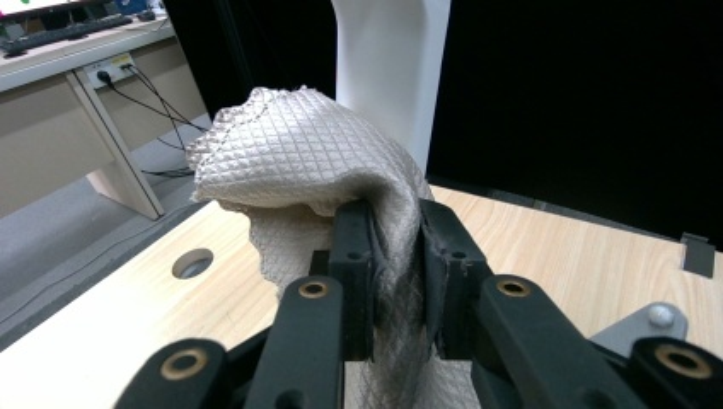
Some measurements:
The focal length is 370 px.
Out of the surface at column 171, row 152 and the surface at column 416, row 293, the one further from the camera is the surface at column 171, row 152.
Behind the surface at column 357, row 258, at a greater camera distance, sits the surface at column 48, row 155, by 1.18m.
From the surface at column 150, row 232 to the surface at column 217, row 287 it is 1.39m.
The nearer to the camera, of the surface at column 161, row 67 and the surface at column 217, row 287, is the surface at column 217, row 287.
The surface at column 171, row 152 lies at a distance from the surface at column 357, row 258 of about 2.31m.
